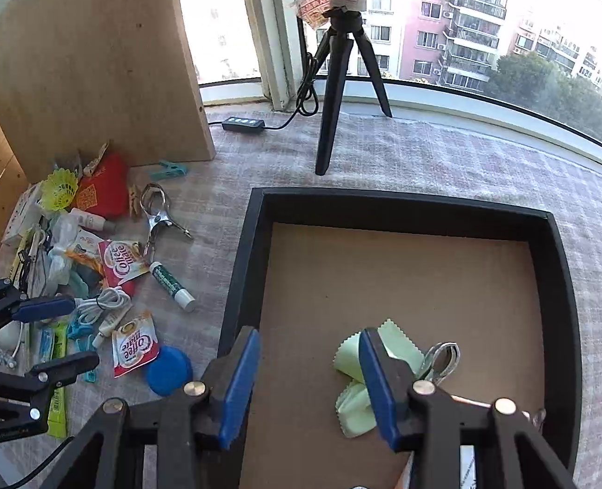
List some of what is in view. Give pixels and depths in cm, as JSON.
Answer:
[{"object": "metal clip", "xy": [440, 361], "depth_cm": 20.1}, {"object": "black tray", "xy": [238, 275], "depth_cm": 22.5}, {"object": "green cloth", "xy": [357, 389], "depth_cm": 19.8}]

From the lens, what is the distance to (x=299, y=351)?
235mm

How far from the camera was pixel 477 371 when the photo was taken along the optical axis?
20.4 centimetres

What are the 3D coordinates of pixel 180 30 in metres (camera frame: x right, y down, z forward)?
(-0.132, -0.236, 0.227)

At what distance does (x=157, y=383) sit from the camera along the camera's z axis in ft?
0.720

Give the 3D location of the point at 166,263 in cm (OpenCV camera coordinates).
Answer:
(-15.1, 1.9, 29.6)

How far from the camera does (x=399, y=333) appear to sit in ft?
0.754

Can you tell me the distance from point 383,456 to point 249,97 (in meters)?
0.491

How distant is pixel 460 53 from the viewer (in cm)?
30.5

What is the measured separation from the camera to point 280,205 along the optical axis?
0.274 metres

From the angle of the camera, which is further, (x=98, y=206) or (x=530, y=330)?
(x=98, y=206)

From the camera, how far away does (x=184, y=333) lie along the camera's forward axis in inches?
10.07

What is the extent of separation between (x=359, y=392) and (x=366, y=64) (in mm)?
335

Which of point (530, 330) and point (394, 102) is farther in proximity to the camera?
point (394, 102)

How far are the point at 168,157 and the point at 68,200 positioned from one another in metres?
0.169

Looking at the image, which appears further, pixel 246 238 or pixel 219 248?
pixel 219 248

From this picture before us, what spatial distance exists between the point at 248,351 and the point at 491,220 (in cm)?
26.5

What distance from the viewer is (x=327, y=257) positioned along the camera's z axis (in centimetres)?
27.5
